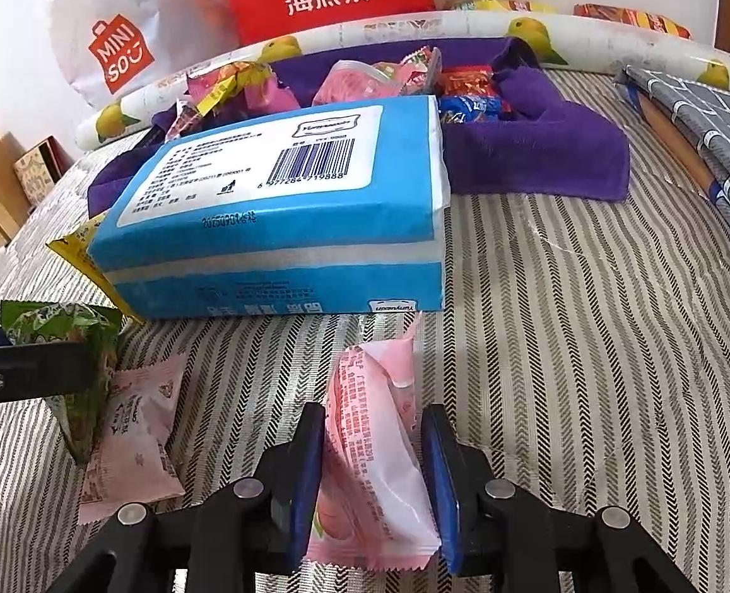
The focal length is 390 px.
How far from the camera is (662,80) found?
0.213m

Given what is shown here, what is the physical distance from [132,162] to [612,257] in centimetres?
34.5

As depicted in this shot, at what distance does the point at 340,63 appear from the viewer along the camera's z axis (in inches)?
8.09

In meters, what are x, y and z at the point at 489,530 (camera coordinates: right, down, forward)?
(0.026, 0.048, 0.067)

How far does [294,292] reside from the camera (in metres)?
0.153

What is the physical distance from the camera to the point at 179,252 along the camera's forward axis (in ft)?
0.465

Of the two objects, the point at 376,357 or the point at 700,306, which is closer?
the point at 376,357

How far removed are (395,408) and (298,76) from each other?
1.170 ft

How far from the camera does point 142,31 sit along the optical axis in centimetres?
32.8

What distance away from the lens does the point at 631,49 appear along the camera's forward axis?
0.269 metres

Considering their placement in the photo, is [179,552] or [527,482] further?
[527,482]

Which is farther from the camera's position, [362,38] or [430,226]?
[362,38]

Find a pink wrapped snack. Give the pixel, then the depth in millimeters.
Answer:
[376, 455], 90 millimeters

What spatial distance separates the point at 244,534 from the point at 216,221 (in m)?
0.104

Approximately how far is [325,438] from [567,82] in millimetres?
380

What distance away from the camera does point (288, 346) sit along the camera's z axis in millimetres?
155

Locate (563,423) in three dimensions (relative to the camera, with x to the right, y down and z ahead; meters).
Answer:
(0.068, 0.043, 0.116)

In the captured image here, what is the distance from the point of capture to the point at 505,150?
7.14 inches
